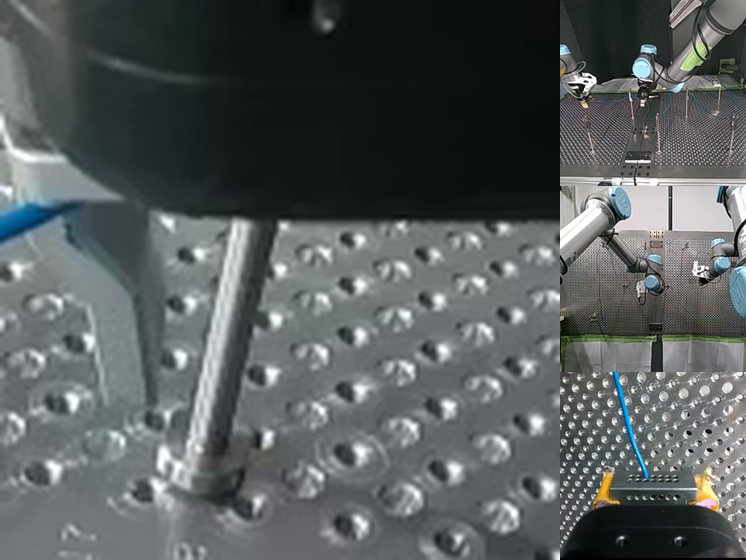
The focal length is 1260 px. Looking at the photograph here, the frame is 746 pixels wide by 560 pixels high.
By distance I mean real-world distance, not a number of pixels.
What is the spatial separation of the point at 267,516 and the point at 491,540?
0.045m

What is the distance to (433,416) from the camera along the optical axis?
0.274 meters

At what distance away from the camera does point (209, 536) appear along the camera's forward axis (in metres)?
0.233

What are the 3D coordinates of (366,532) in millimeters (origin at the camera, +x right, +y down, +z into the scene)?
(17, 49, 242)

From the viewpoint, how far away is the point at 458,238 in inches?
13.18

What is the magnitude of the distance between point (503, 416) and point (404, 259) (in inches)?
2.32

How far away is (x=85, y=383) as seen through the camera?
0.259m

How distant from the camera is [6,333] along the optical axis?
0.878 feet

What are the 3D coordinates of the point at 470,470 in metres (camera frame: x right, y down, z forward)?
(0.040, 0.040, 0.262)

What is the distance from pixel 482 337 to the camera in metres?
0.304

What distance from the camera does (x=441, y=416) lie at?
27.8cm

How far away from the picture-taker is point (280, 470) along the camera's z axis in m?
0.251

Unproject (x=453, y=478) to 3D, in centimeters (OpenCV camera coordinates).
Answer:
(3.6, 4.1, 26.1)

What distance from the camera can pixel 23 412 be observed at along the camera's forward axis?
0.249m
